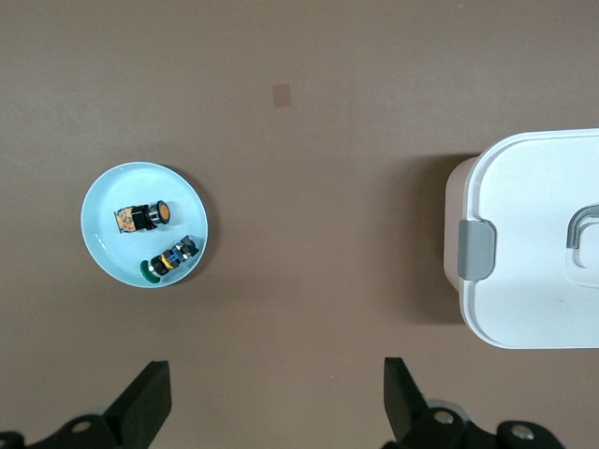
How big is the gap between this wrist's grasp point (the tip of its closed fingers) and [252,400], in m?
0.48

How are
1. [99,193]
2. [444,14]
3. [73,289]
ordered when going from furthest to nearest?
[73,289], [99,193], [444,14]

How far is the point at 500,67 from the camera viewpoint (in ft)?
1.61

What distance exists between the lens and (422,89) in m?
0.50

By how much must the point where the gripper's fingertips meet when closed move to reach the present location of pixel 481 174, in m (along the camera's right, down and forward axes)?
(0.194, -0.118, 0.206)

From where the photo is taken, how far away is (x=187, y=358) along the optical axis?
57.4 centimetres

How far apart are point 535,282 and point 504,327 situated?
2.34 inches

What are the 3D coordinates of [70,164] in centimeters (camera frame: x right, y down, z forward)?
(-33.7, -9.4, 52.3)

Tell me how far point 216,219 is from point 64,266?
25.0 centimetres

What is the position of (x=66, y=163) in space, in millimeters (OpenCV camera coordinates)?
(-342, -95, 523)

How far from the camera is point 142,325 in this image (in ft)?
1.86

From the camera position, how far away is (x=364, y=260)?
542mm

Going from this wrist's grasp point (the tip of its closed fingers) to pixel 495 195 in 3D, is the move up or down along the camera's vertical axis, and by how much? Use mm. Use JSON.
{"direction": "up", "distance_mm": 96}

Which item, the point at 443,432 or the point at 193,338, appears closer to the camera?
the point at 443,432

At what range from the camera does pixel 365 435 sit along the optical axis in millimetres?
593

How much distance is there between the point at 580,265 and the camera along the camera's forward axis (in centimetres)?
38.2

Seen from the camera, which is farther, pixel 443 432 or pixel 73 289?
pixel 73 289

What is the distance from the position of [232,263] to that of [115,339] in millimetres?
229

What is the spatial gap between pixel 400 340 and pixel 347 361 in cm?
8.9

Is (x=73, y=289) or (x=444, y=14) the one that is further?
(x=73, y=289)

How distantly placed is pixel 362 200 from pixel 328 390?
309 millimetres

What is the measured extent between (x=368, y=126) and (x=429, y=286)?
0.834ft

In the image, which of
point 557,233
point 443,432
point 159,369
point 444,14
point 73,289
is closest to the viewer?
point 443,432

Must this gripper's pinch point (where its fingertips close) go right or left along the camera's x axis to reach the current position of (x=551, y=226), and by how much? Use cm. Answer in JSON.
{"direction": "right", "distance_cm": 27.1}

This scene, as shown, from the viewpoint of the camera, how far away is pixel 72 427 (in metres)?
0.10

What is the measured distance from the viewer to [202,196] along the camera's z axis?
1.734 ft

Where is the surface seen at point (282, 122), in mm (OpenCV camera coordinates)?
(-28, -149, 508)
